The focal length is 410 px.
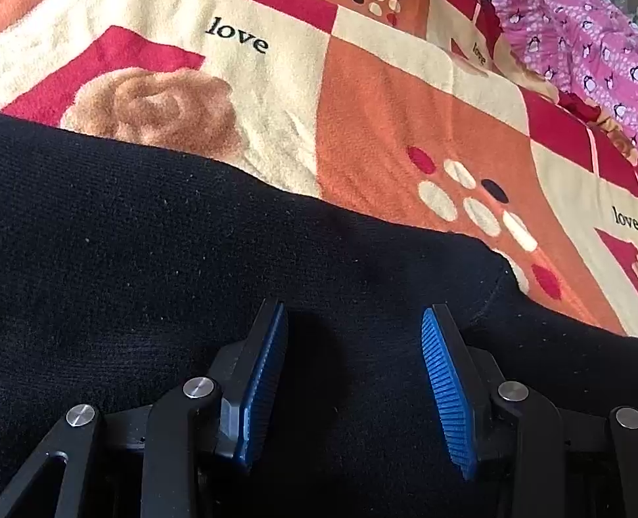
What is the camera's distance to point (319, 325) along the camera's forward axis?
12.7 centimetres

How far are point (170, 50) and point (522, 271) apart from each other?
293mm

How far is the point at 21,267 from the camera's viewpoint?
0.090m

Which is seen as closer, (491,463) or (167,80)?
(491,463)

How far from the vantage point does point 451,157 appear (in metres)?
0.323

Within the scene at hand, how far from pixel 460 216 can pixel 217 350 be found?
0.663ft

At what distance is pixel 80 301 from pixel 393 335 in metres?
0.098

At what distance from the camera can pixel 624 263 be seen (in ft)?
1.120

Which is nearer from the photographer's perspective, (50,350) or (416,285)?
(50,350)

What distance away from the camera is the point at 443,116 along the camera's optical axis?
1.160ft

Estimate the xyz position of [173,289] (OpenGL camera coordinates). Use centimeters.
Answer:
(-4.2, -0.9, -11.1)

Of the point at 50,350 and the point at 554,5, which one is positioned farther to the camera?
the point at 554,5

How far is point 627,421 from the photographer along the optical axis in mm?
61

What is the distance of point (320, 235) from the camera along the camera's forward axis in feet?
0.480

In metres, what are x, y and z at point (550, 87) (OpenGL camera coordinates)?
(0.658, 0.481, -0.942)

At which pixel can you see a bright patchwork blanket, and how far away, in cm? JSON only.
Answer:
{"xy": [372, 105], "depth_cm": 31.1}

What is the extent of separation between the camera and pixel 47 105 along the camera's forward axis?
17.1cm

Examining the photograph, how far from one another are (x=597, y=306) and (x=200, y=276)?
278 millimetres
